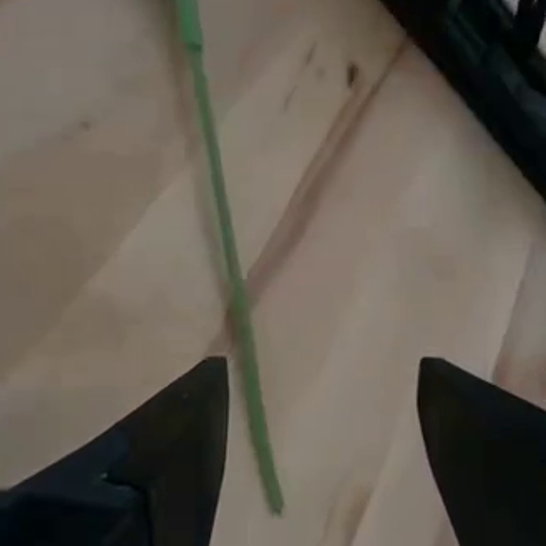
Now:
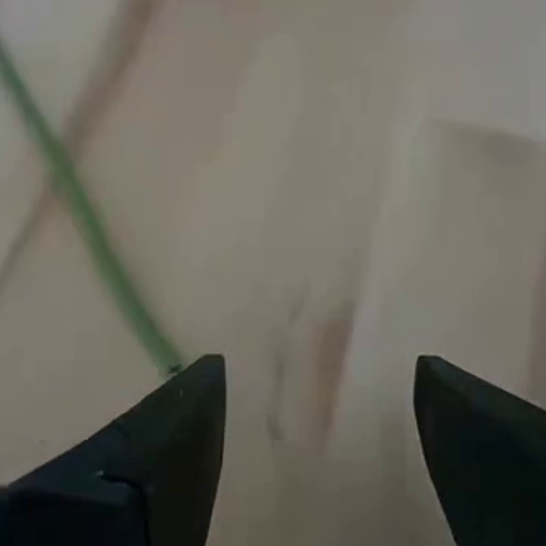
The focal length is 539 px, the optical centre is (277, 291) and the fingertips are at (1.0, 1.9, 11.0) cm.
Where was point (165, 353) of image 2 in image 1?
[273, 495]
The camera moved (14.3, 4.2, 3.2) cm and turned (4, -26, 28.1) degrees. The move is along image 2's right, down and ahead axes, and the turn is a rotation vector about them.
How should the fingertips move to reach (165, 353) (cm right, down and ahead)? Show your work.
In image 1: (273, 495)
Lens distortion: small
Without the rotation = (273, 495) rotated by (-4, 26, -28.1) degrees = (662, 481)
Parallax in x = 662 − 165 = 497 px
Pixels from centre = 662 − 277 = 385 px
Depth = (focal length × move right − pixels from centre × move ahead) ÷ parallax = (539 × 14.3 − 385 × 3.2) ÷ 497 = (7707.7 − 1232) ÷ 497 = 6475.7 ÷ 497 = 13.0 cm
Right of the camera = (x − centre x) × depth ÷ focal length = (165 − 277) × 13.0 ÷ 539 = -2.7 cm
Down from the camera = (y − centre y) × depth ÷ focal length = (353 − 291) × 13.0 ÷ 539 = 1.5 cm
From the fingertips = (right, down, depth) − fingertips = (-2.7, 1.5, 13.0) − (1.0, 1.9, 11.0) = (-3.7, -0.4, 2.0) cm
Would the fingertips close on that exact spot? no
